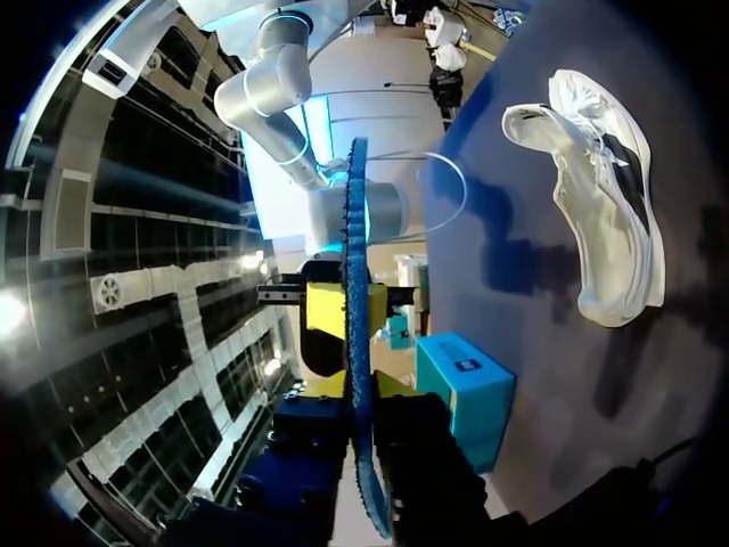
(1) what's the real distance the surface at x=262, y=402 to the surface at x=174, y=334
Solution: 3.10 metres.
(2) How far does the surface at x=514, y=421 lie from the point of view of this shot?
Solution: 0.37 metres.
(3) Pick the nearer of the surface at x=304, y=75 and the surface at x=260, y=337.
Solution: The surface at x=304, y=75.
(4) Checking: how far is the surface at x=262, y=402 from my camera right now?
Solution: 5.27 metres.
(5) need distance the surface at x=304, y=75 to the surface at x=260, y=337
Solution: 6.26 metres.
(6) Does the surface at x=164, y=295 sit beyond the 7 metres mark from the camera? Yes or no?
Solution: No.
(7) What's the range from the camera to the surface at x=177, y=315?
Solution: 3.38 metres.
(8) how far away is the surface at x=174, y=334 from the camera in this shot
Solution: 3.25 metres.
